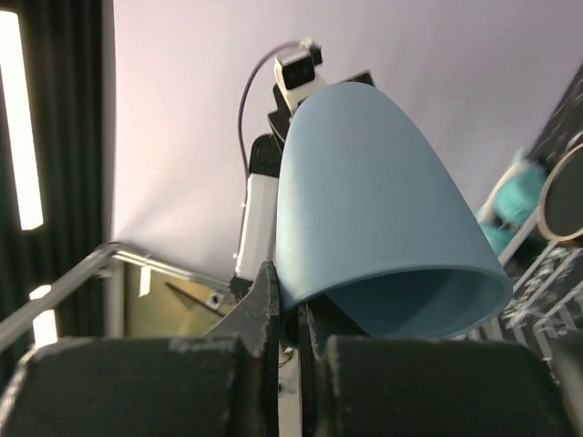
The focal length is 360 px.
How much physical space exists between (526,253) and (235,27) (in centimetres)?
70.0

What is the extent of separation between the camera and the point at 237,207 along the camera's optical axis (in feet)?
3.021

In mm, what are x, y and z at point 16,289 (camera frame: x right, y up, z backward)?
(-1744, -418, -2210)

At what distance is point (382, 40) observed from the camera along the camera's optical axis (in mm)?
685

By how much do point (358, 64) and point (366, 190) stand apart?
0.680 metres

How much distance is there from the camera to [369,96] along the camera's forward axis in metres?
0.157

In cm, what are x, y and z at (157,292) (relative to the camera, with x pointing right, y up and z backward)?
(-121.6, -62.0, -313.4)

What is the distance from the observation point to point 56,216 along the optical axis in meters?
2.383

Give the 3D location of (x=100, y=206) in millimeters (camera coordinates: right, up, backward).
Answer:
(-1392, 116, -2537)

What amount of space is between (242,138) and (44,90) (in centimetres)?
179.4

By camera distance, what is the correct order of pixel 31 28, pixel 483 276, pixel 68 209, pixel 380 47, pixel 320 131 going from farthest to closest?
pixel 68 209
pixel 31 28
pixel 380 47
pixel 320 131
pixel 483 276

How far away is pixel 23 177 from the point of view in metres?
2.051

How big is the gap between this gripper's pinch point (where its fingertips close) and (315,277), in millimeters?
48

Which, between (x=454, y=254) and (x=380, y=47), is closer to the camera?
(x=454, y=254)

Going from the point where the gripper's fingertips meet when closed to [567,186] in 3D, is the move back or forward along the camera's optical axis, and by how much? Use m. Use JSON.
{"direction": "forward", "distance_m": 0.204}

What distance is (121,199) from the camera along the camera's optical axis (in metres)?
0.985

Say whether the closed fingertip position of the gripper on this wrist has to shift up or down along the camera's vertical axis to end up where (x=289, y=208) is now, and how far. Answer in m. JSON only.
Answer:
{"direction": "up", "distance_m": 0.025}

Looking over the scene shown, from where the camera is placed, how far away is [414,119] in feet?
2.434

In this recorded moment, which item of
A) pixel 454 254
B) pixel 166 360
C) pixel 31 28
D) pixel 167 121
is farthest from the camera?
pixel 31 28

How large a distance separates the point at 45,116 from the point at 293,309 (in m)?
2.488

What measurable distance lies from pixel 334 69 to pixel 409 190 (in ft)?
2.249

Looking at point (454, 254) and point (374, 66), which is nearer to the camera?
point (454, 254)

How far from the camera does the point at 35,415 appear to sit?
2.9 cm

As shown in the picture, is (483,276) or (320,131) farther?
(320,131)

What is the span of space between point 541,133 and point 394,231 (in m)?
0.758

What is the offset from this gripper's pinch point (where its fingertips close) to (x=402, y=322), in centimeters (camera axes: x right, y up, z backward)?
(4.7, -2.3, -0.1)

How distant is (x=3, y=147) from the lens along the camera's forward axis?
189.7 cm
